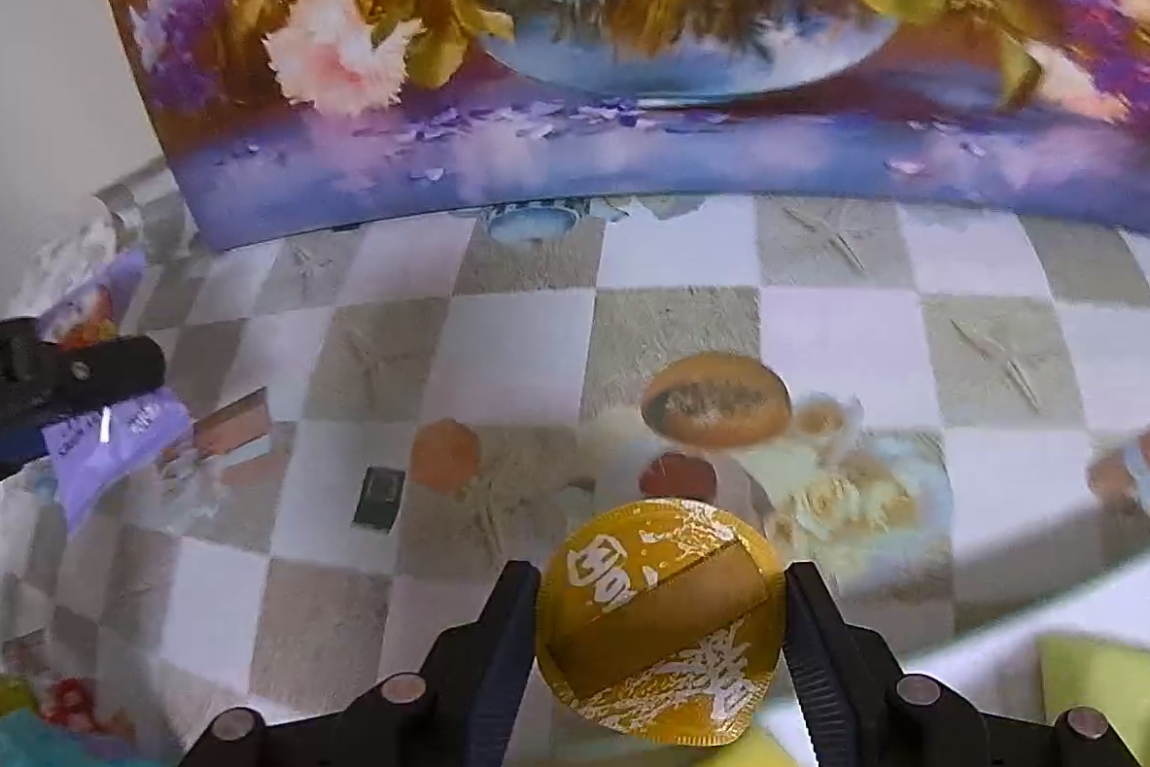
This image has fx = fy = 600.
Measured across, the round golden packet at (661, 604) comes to 2 in.
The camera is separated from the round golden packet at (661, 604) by 4 in.
